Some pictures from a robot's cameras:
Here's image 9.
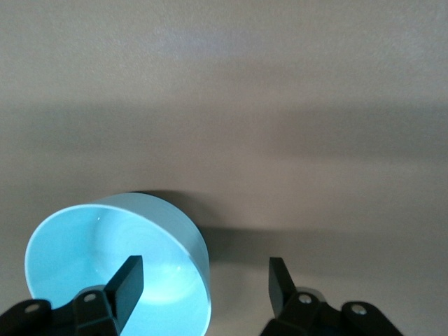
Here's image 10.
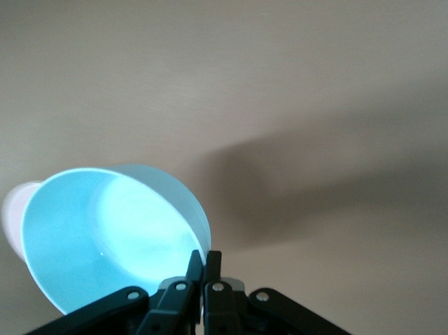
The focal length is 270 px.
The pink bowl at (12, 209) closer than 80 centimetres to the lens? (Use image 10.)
yes
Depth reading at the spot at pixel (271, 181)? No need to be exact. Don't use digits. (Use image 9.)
seventeen centimetres
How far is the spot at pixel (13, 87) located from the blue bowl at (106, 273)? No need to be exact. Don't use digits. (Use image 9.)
fifteen centimetres
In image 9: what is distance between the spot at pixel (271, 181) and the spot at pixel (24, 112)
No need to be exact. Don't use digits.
seventeen centimetres
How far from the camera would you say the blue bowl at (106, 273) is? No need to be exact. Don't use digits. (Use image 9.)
twenty-one centimetres
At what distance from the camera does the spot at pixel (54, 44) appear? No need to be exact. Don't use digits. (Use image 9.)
seventeen centimetres
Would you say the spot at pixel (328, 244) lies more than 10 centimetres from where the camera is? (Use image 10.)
yes
